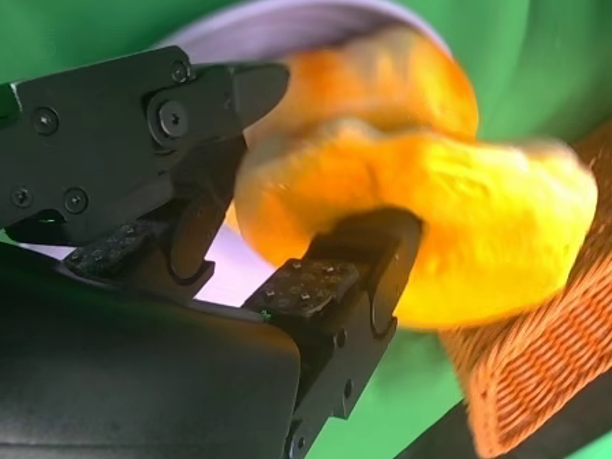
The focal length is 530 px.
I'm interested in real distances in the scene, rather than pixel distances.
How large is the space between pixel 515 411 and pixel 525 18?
0.284 metres

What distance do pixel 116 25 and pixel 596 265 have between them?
0.797 feet

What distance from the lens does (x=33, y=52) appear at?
15.2 cm

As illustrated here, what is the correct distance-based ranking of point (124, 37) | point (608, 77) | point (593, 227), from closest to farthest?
point (124, 37) < point (593, 227) < point (608, 77)

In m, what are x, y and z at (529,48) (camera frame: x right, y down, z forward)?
(0.115, -0.093, 0.270)

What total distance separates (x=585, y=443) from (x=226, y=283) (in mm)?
740

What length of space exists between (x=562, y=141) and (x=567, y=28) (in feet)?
0.291

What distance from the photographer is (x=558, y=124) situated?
0.331m

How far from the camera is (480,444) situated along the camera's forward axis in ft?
1.130

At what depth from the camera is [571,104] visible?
0.326 metres

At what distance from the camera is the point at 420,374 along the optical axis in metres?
0.437

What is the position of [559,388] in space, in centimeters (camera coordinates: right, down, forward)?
(19.2, 12.1, 40.4)

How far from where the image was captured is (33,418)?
6.7cm

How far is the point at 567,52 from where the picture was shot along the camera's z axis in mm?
292

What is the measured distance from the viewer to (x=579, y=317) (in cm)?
41.8

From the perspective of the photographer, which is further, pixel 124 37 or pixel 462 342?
pixel 462 342

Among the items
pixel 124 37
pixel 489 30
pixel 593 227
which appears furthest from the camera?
pixel 593 227

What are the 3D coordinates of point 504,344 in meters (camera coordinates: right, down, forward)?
(0.099, 0.058, 0.266)

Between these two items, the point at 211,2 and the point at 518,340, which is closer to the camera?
the point at 211,2

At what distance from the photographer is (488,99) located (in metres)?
0.275

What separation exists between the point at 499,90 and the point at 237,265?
0.163 meters

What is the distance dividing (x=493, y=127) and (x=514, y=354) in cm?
12.3

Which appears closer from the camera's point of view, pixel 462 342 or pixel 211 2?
pixel 211 2
